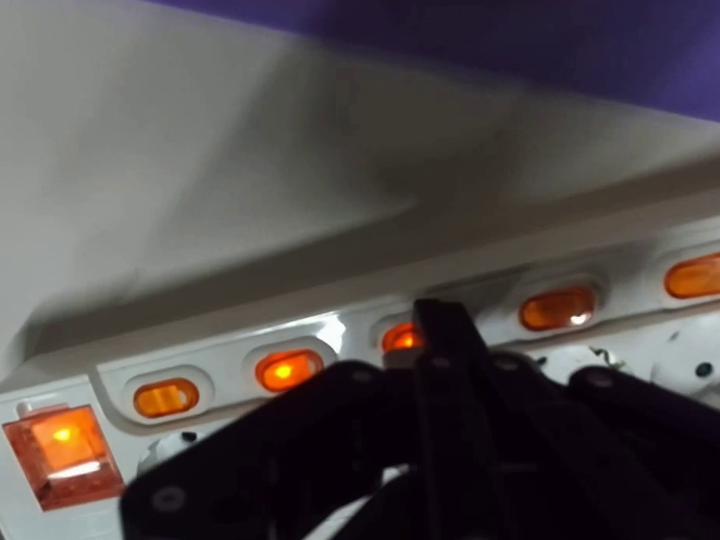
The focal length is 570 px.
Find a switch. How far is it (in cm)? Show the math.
Pixel: (559, 308)
Edge pixels: (518, 317), (595, 300)
Span in pixels = √((595 - 518)² + (317 - 300)²) = 79 px
Actual span ≈ 2.3 cm
Distance from the camera = focal length × actual span / span in pixels = 570 × 2.3 / 79 = 16.6 cm
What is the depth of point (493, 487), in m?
0.080
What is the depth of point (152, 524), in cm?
8.0
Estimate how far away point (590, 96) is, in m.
0.189
